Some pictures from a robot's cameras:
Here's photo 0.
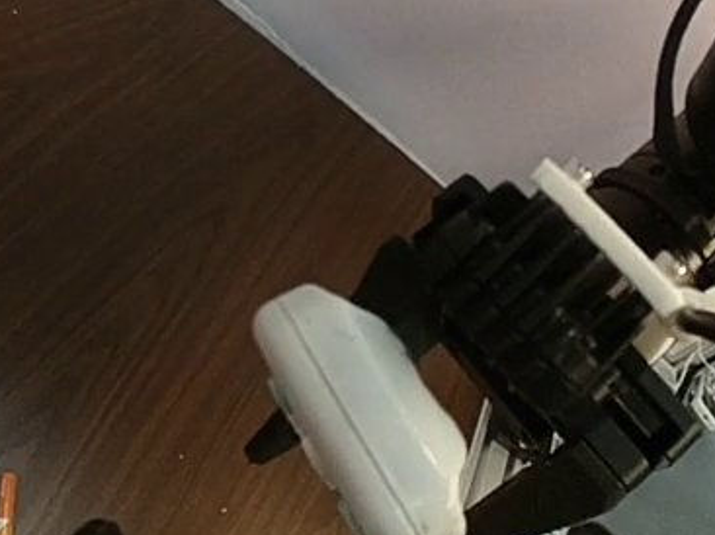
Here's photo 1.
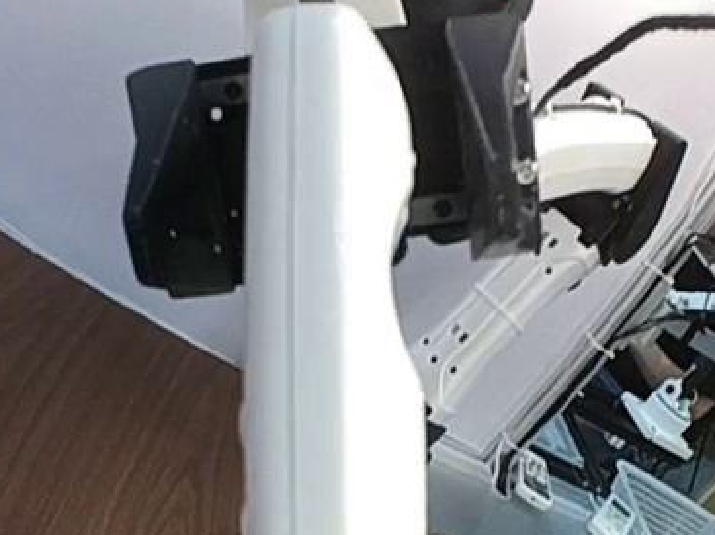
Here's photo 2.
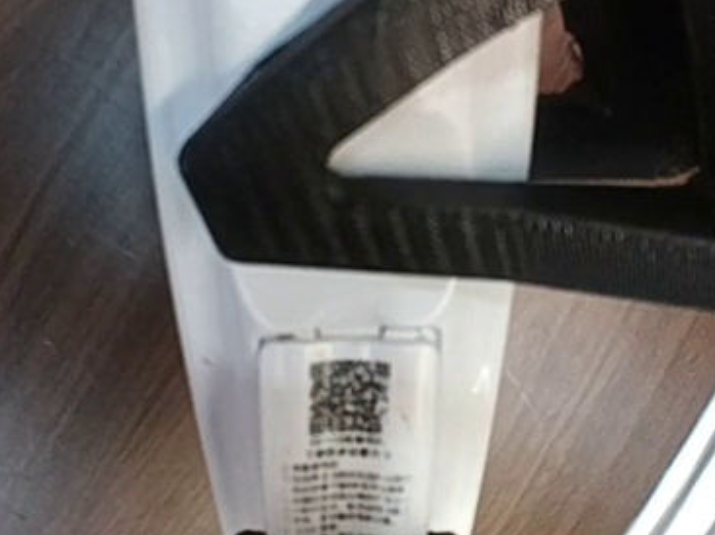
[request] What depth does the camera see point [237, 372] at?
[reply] 8.9 cm
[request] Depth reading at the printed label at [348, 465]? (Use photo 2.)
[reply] 8.7 cm
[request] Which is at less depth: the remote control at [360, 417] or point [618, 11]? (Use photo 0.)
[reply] the remote control at [360, 417]
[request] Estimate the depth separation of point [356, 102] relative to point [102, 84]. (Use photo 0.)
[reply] 20.7 cm
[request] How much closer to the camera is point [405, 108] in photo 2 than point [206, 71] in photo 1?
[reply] 12.0 cm
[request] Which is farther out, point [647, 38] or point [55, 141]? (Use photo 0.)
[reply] point [647, 38]
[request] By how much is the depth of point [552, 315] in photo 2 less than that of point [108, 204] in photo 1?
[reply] 47.5 cm
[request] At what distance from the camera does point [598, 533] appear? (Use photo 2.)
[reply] 23.0 cm
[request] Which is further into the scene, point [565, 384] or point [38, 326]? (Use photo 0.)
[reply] point [38, 326]
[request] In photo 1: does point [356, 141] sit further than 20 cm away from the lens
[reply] no
